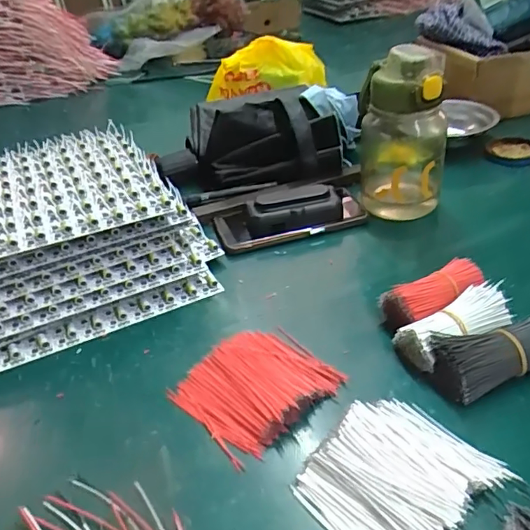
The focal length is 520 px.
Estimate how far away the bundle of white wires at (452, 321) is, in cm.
40.1
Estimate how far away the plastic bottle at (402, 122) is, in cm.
55.8
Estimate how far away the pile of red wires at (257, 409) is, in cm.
38.4
